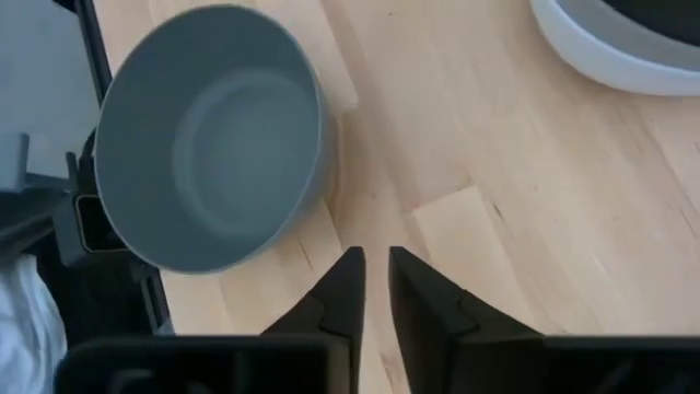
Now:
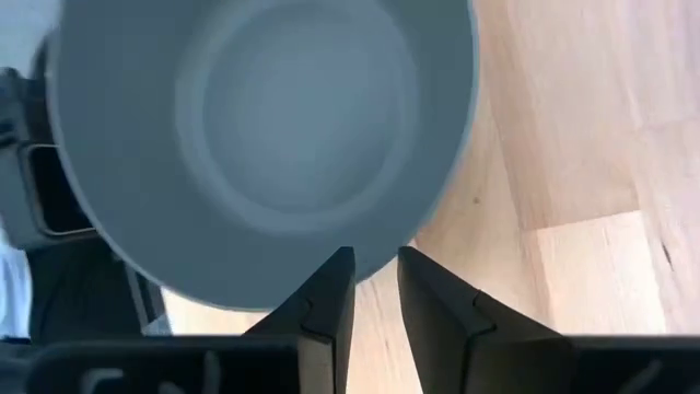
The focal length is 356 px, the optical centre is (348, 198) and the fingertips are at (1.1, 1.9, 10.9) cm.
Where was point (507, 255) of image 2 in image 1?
[397, 231]
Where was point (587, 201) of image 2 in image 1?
[442, 185]
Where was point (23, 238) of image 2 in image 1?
[72, 257]
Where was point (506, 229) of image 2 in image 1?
[394, 213]
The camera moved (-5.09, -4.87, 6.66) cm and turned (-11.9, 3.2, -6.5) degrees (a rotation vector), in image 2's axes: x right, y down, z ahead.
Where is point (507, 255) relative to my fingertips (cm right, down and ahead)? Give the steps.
Match in image 1: (397, 231)
Lens distortion: small
Without the rotation = (397, 231) rotated by (11.9, -3.2, 6.5) degrees = (377, 161)
Parallax in x = 377 - 507 = -130 px
Pixels from centre = 377 - 348 = 29 px
Depth = (focal length * move right - pixels from centre * move ahead) / parallax = (356 * (-5.09) - 29 * 6.66) / (-130) = (-1812.04 - 193.14) / (-130) = -2005.18 / (-130) = 15.4 cm
Right of the camera = (x - centre x) * depth / focal length = (507 - 348) * 15.4 / 356 = 6.9 cm
Down from the camera = (y - centre y) * depth / focal length = (255 - 198) * 15.4 / 356 = 2.5 cm
From the fingertips = (right, down, depth) - fingertips = (6.9, 2.5, 15.4) - (1.1, 1.9, 10.9) = (5.8, 0.6, 4.5) cm
Is that point where the fingertips would close? no
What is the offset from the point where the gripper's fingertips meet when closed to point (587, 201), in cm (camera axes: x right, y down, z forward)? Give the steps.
Match in image 1: (442, 185)
Lens distortion: small
Without the rotation = (442, 185) rotated by (11.9, -3.2, 6.5) degrees = (428, 120)
Parallax in x = 428 - 587 = -159 px
Pixels from centre = 428 - 348 = 80 px
Depth = (focal length * move right - pixels from centre * move ahead) / parallax = (356 * (-5.09) - 80 * 6.66) / (-159) = (-1812.04 - 532.8) / (-159) = -2344.84 / (-159) = 14.7 cm
Right of the camera = (x - centre x) * depth / focal length = (587 - 348) * 14.7 / 356 = 9.9 cm
Down from the camera = (y - centre y) * depth / focal length = (201 - 198) * 14.7 / 356 = 0.1 cm
From the fingertips = (right, down, depth) - fingertips = (9.9, 0.1, 14.7) - (1.1, 1.9, 10.9) = (8.8, -1.8, 3.8) cm
Is that point where the fingertips would close? no
